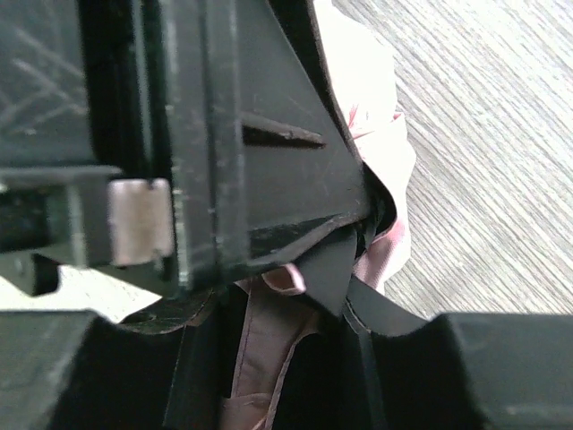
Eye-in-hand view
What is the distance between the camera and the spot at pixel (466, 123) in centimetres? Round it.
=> About 15 cm from the camera.
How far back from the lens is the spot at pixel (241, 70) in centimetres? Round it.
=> I'd say 6 cm.
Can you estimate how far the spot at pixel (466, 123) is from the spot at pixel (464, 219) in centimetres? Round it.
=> Around 4 cm.
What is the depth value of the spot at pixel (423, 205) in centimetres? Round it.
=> Depth: 15 cm.
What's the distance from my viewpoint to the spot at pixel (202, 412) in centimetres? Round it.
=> Estimated at 8 cm.
